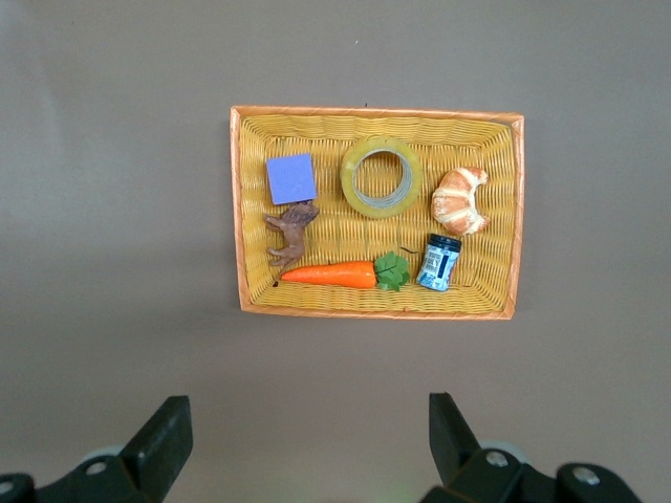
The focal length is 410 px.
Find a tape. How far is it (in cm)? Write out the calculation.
Position in the image: (385, 206)
Endpoints: (372, 137), (391, 216)
Apparent size = √((391 - 372)² + (216 - 137)²) = 81 px
Real size ≈ 11.6 cm
Distance from the camera = focal length · real size / apparent size = 410 · 11.6 / 81 = 58.7 cm
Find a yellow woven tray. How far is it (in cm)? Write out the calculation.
Position in the image: (485, 140)
Endpoints: (234, 210), (522, 216)
Apparent size = √((522 - 234)² + (216 - 210)²) = 288 px
Real size ≈ 39.5 cm
Distance from the camera = focal length · real size / apparent size = 410 · 39.5 / 288 = 56.2 cm
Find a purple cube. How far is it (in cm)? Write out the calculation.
Position in the image: (289, 173)
Endpoints: (288, 156), (295, 201)
Apparent size = √((295 - 288)² + (201 - 156)²) = 46 px
Real size ≈ 5.9 cm
Distance from the camera = focal length · real size / apparent size = 410 · 5.9 / 46 = 52.6 cm
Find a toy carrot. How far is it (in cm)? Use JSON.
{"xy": [388, 272], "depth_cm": 59.9}
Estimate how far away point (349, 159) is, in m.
0.58
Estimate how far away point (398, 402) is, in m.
0.66
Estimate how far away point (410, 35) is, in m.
0.58
